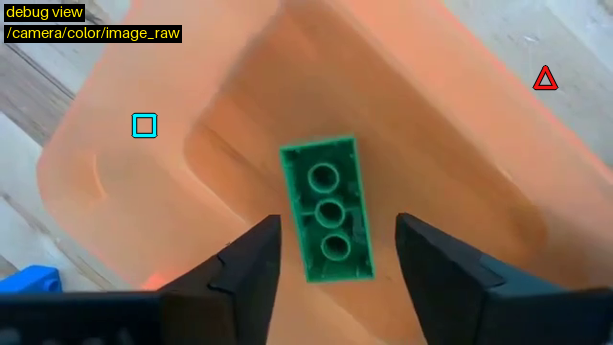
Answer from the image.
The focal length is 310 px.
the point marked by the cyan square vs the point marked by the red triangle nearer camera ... the point marked by the red triangle
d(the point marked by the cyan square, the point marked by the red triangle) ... 19.1 centimetres
